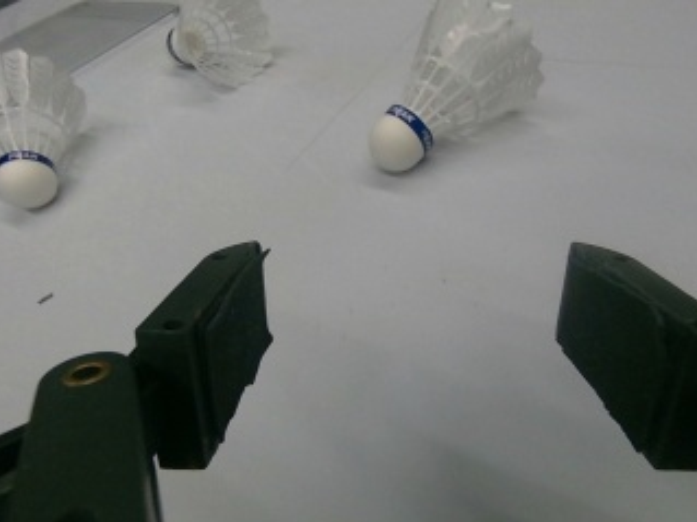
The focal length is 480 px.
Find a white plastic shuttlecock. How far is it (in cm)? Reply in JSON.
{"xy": [22, 101], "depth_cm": 24.3}
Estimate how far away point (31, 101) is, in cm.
24.6
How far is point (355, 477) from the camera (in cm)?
13.0
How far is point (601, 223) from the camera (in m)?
0.180
